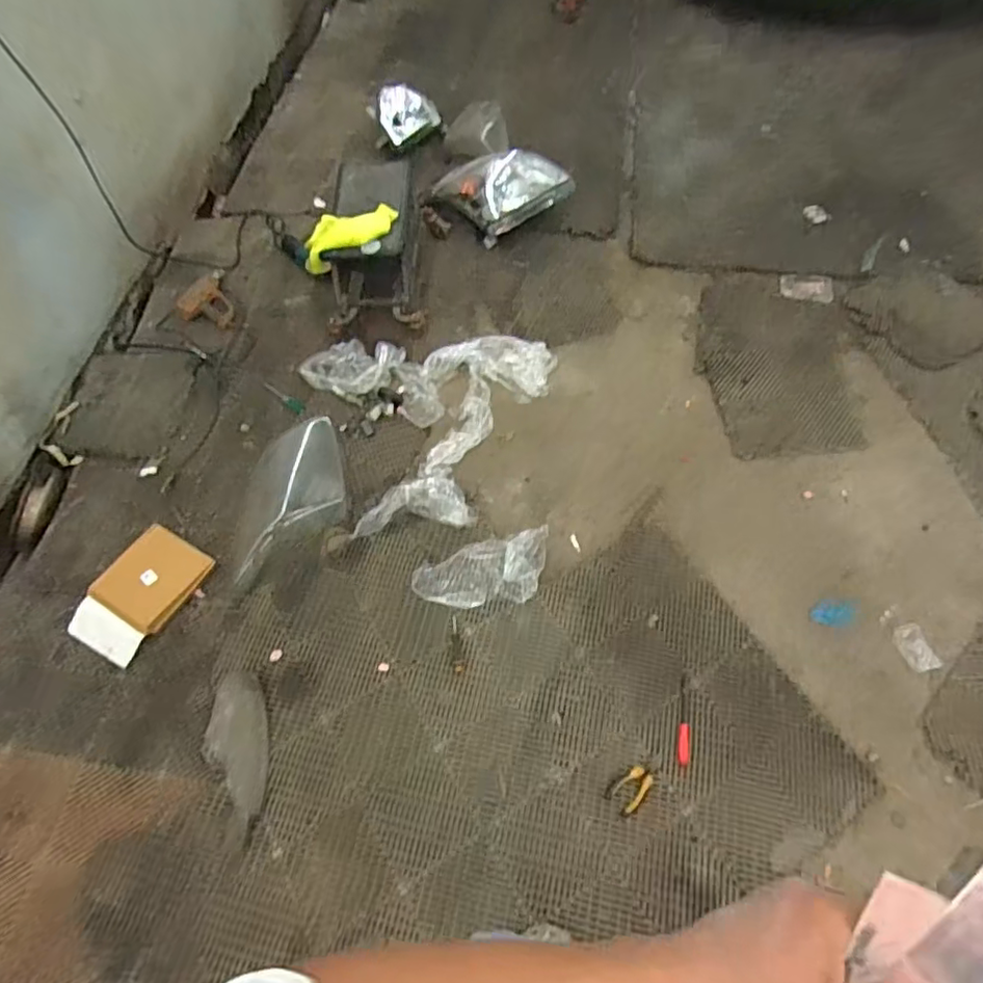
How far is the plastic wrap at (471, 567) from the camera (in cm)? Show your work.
Opposite edges: (411, 589), (546, 557)
Real span ≈ 37.3 cm
Span in the image = √((546 - 411)² + (589 - 557)²) = 139 px
Focal length ≈ 610 px
Distance = focal length · real span / span in the image = 610 · 37.3 / 139 = 163.7 cm
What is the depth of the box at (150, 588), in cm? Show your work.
Opposite edges: (188, 542), (88, 648)
Real span ≈ 38.8 cm
Span in the image = √((188 - 88)² + (648 - 542)²) = 146 px
Distance = focal length · real span / span in the image = 610 · 38.8 / 146 = 162.1 cm
